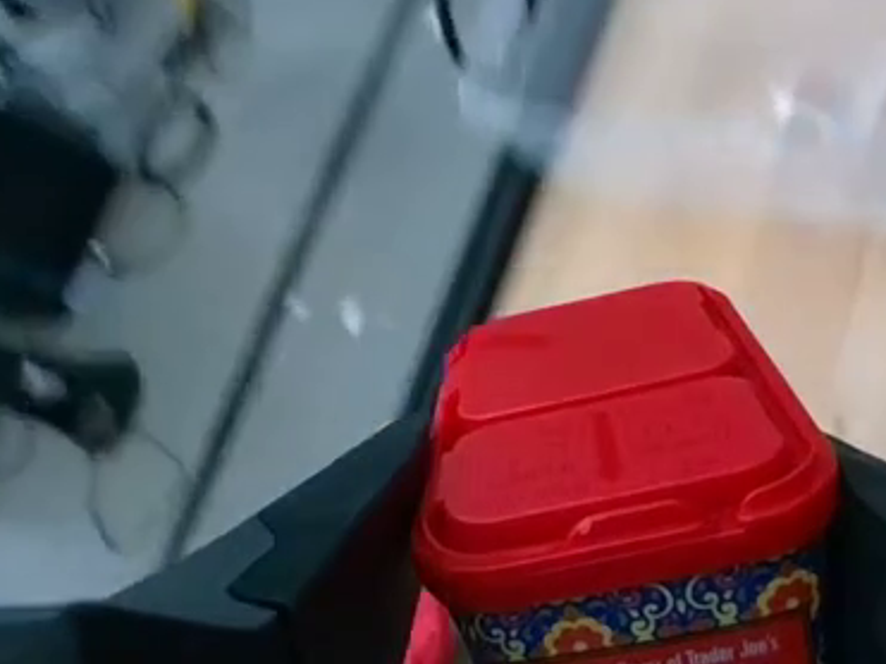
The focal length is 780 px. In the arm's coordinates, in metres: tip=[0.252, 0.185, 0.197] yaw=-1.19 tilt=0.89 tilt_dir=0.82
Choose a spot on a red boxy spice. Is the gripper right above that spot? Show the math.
Red boxy spice: pixel (624, 447)
Spot straight below the gripper: (603, 458)
Error right in the image ≈ 0.012 m
Error up in the image ≈ -0.006 m
Image right, in the arm's axes = (cos(yaw), sin(yaw)) = (cos(-1.19), sin(-1.19)) = (0.372, -0.928)
Image up, in the arm's axes = (-sin(yaw), cos(yaw)) = (0.928, 0.372)
Move = error right · image right + error up · image up = 0.012 · (0.372, -0.928) + (-0.006) · (0.928, 0.372) = (-0.001, -0.013) m
New position = tip + move = (0.252, 0.185) + (-0.001, -0.013) = (0.251, 0.172) m
Length of the move = √((-0.001)² + (-0.013)²) = 0.013 m
Lined up (within 0.02 m)? 0.013 < 0.02, so yes
